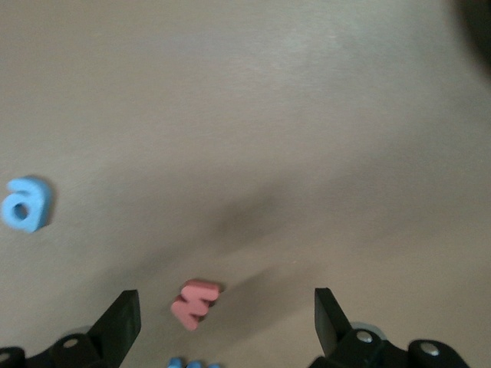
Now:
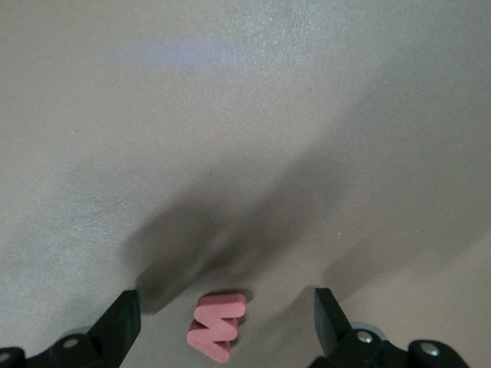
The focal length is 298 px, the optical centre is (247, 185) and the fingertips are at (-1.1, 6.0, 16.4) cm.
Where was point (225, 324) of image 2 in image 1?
[201, 303]
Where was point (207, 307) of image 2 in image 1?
[192, 288]
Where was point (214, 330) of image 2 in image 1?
[192, 305]
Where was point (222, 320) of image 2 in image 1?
[199, 300]
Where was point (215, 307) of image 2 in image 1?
[197, 289]
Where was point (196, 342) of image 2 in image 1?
[176, 311]
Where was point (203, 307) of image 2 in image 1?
[188, 288]
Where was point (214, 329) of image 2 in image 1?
[192, 304]
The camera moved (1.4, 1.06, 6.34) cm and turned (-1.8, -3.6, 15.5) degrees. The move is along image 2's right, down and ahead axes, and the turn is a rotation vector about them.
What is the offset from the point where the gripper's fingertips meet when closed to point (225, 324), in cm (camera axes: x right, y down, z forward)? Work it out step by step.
Match in image 1: (201, 303)
Lens distortion: small
Without the rotation = (201, 303) rotated by (1.8, 3.6, -15.5) degrees = (252, 297)
Parallax in x = 252 - 225 = 27 px
Pixels from centre = 252 - 247 = 5 px
Depth = (focal length * move right - pixels from centre * move ahead) / parallax = (298 * 1.4 - 5 * 6.34) / 27 = (417.2 - 31.7) / 27 = 385.5 / 27 = 14.3 cm
Right of the camera = (x - centre x) * depth / focal length = (225 - 247) * 14.3 / 298 = -1.1 cm
Down from the camera = (y - centre y) * depth / focal length = (324 - 185) * 14.3 / 298 = 6.7 cm
From the fingertips = (right, down, depth) - fingertips = (-1.1, 6.7, 14.3) - (-1.1, 6.0, 16.4) = (0.0, 0.7, -2.1) cm
Between the fingers? yes
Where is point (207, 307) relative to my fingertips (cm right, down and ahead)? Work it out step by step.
Match in image 1: (192, 288)
Lens distortion: small
Without the rotation = (192, 288) rotated by (1.8, 3.6, -15.5) degrees = (239, 285)
Parallax in x = 239 - 207 = 32 px
Pixels from centre = 239 - 247 = -8 px
Depth = (focal length * move right - pixels from centre * move ahead) / parallax = (298 * 1.4 - (-8) * 6.34) / 32 = (417.2 - (-50.72)) / 32 = 467.92 / 32 = 14.6 cm
Right of the camera = (x - centre x) * depth / focal length = (207 - 247) * 14.6 / 298 = -2.0 cm
Down from the camera = (y - centre y) * depth / focal length = (307 - 185) * 14.6 / 298 = 6.0 cm
From the fingertips = (right, down, depth) - fingertips = (-2.0, 6.0, 14.6) - (-1.1, 6.0, 16.4) = (-0.9, 0.0, -1.8) cm
Between the fingers? yes
